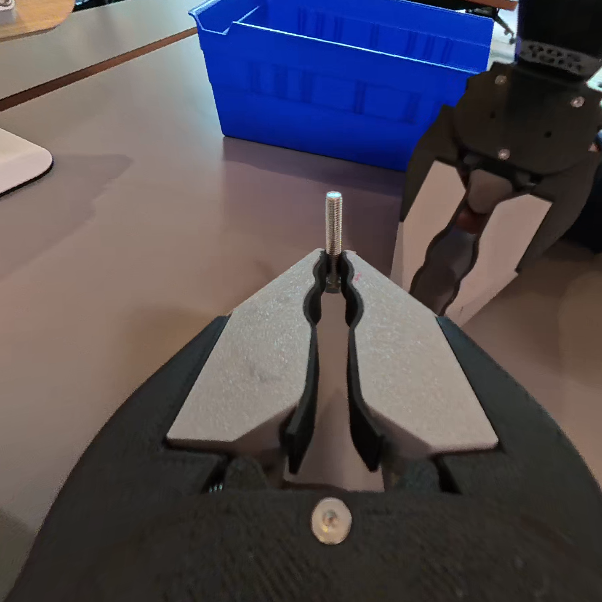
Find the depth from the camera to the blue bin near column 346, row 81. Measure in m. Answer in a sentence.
The depth of the blue bin near column 346, row 81 is 0.274 metres.
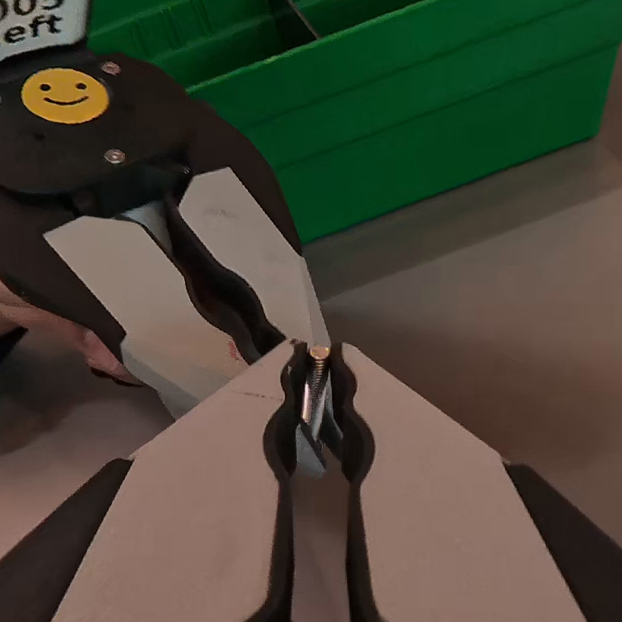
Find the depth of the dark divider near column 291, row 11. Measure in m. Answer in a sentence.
The depth of the dark divider near column 291, row 11 is 0.394 metres.
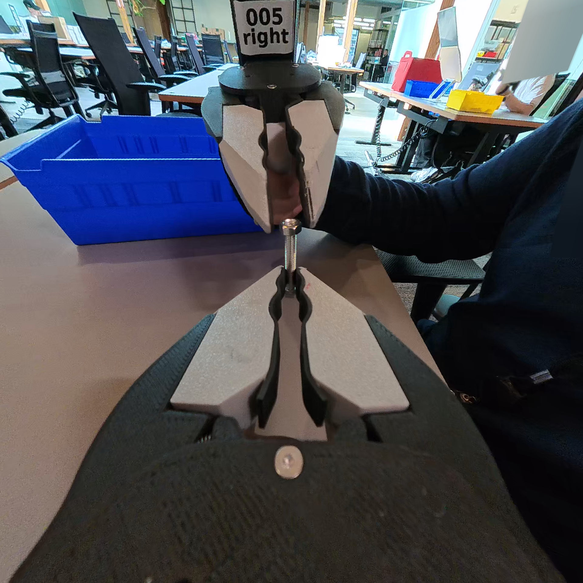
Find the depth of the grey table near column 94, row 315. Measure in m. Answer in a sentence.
The depth of the grey table near column 94, row 315 is 0.233 metres.
